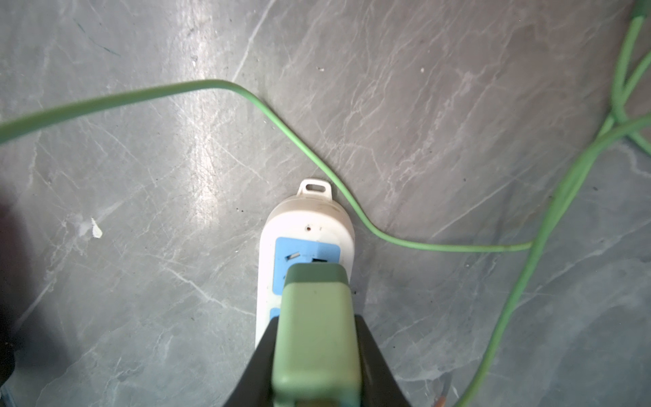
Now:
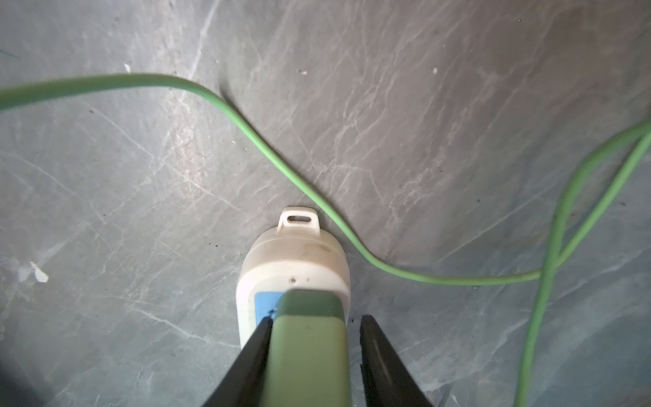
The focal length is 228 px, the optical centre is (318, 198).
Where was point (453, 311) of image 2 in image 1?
[448, 289]
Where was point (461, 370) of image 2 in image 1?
[460, 357]
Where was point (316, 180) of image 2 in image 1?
[327, 156]
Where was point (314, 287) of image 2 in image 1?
[326, 237]
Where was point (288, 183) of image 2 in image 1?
[305, 157]
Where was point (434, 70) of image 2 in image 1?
[422, 69]
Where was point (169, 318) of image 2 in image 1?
[194, 279]
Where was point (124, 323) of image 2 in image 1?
[155, 282]
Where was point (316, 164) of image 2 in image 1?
[328, 142]
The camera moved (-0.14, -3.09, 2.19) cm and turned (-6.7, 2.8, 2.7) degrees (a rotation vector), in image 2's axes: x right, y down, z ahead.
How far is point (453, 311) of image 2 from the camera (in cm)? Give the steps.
Same point in image 1: (448, 289)
Lens distortion: small, but non-square pixels can throw off triangulation
Estimated depth ≈ 14.2 cm
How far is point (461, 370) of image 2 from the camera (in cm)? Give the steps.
Same point in image 1: (460, 357)
Lens distortion: small, but non-square pixels can throw off triangulation
Estimated depth ≈ 16.4 cm
